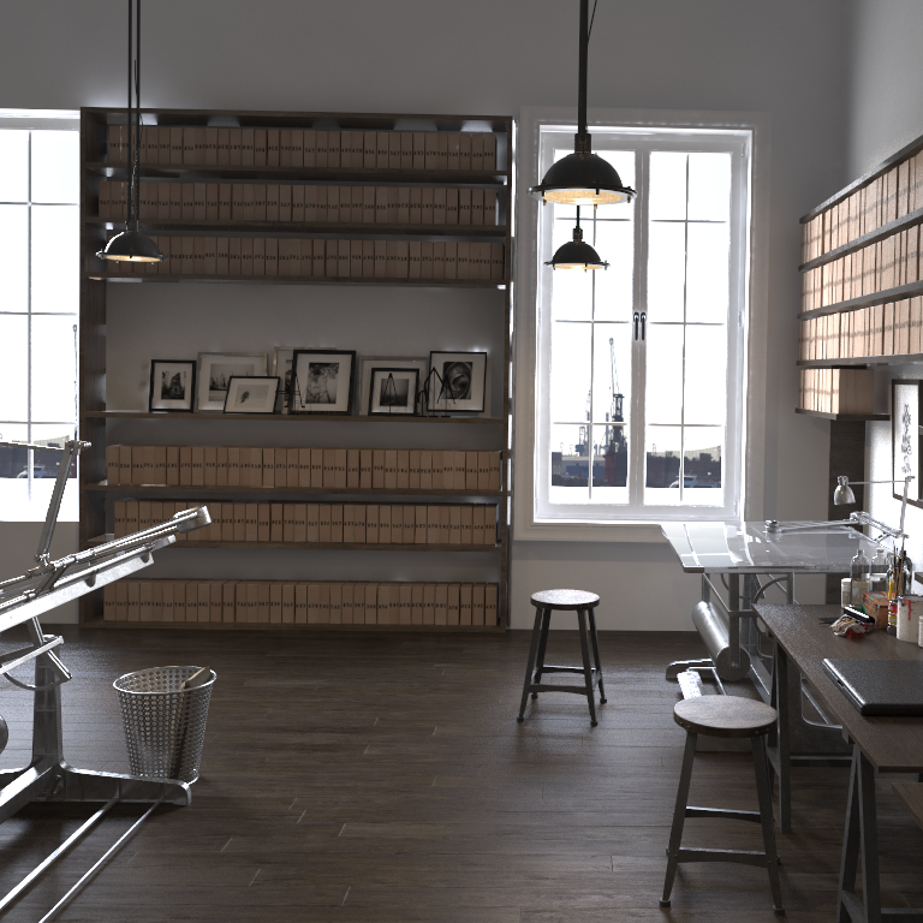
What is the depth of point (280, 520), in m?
6.303
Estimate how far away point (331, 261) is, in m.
6.268
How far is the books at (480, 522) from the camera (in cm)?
636.2
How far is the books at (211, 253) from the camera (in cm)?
628.5
